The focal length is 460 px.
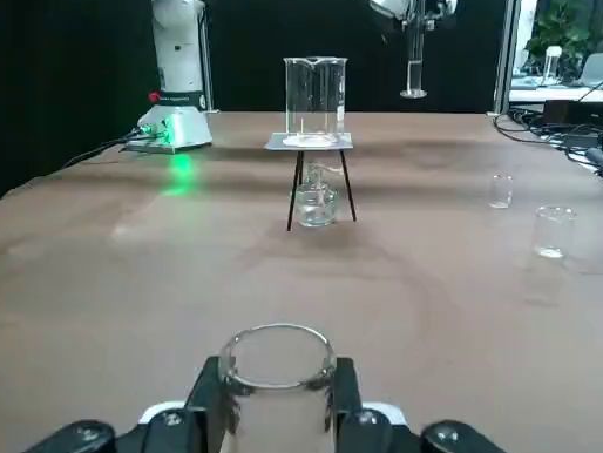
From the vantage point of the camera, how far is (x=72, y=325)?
18.63 inches

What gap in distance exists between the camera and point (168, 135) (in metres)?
1.187

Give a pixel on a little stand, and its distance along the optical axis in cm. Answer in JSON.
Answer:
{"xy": [309, 142], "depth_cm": 65.6}

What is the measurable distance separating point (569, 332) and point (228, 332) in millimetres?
340

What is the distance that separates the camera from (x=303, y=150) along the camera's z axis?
0.631 metres

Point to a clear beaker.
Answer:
(316, 97)

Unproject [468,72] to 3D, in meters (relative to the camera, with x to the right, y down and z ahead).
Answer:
(0.630, -0.582, 1.686)

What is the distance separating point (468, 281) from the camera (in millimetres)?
546

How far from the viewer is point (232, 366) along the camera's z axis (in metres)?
0.139

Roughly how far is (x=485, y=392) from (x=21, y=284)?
0.530 meters

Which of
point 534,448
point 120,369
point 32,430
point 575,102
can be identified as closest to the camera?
point 534,448

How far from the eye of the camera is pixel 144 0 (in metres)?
1.329

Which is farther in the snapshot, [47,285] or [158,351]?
[47,285]

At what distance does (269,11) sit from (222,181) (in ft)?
3.410

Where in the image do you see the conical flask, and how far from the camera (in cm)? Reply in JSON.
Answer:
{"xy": [277, 384], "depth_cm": 13.0}

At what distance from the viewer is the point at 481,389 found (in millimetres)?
376

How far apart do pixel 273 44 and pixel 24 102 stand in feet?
3.382

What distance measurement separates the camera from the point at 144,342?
0.446 meters

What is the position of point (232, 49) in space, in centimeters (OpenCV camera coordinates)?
(-26.9, -69.5, 177.3)

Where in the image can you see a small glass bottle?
(318, 203)

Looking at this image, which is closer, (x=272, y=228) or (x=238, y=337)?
(x=238, y=337)
